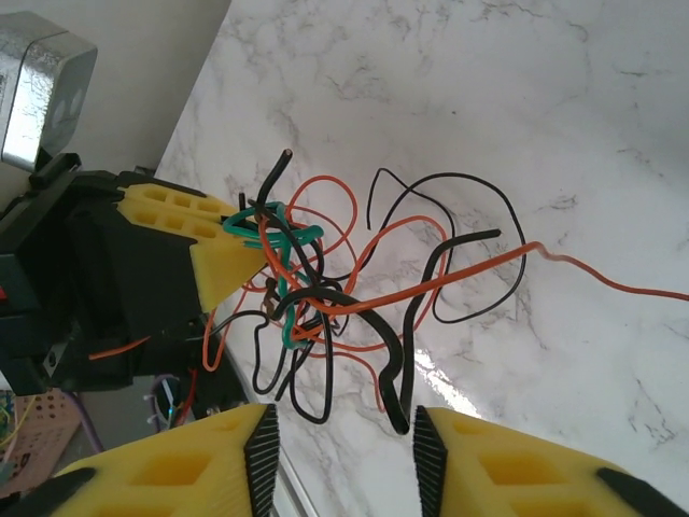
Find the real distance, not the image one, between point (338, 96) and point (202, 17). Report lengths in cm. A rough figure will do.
31
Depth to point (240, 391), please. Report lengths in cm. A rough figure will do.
39
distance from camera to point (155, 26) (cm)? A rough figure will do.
52
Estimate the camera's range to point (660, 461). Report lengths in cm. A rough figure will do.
19
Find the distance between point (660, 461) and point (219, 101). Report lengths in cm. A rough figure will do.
50
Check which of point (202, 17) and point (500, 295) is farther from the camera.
point (202, 17)
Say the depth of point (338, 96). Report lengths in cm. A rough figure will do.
35
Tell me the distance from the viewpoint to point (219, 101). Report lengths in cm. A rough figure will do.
49
